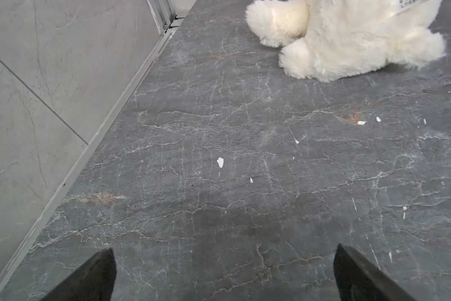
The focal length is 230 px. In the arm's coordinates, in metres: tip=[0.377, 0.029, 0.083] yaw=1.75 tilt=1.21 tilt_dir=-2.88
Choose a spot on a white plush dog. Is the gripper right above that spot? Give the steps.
White plush dog: at (355, 13)
Spot straight below the gripper: (245, 296)
Error right in the picture ≈ 0.106 m
Error up in the picture ≈ 0.160 m
Picture right, in the arm's axes = (cos(yaw), sin(yaw)) = (cos(1.75), sin(1.75)) = (-0.178, 0.984)
Picture up, in the arm's axes = (-sin(yaw), cos(yaw)) = (-0.984, -0.178)
Move = error right × picture right + error up × picture up = 0.106 × (-0.178, 0.984) + 0.160 × (-0.984, -0.178) = (-0.176, 0.076) m
New position = tip + move = (0.377, 0.029) + (-0.176, 0.076) = (0.201, 0.105) m
Distance to move = √((-0.176)² + 0.076²) = 0.192 m
Lined up (within 0.02 m)? 0.192 ≥ 0.02, so no
